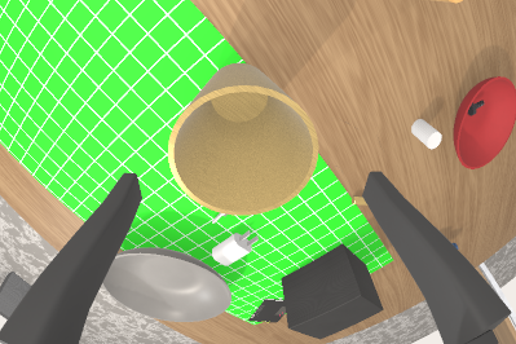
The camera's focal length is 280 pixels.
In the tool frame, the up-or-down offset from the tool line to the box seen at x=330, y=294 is 21.3 centimeters down.
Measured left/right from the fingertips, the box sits 10.3 centimeters right.
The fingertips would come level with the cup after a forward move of 9.1 centimeters.
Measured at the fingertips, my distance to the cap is 20.3 centimeters.
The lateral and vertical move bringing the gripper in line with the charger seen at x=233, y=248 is 0.8 centimeters left and 16.6 centimeters down.
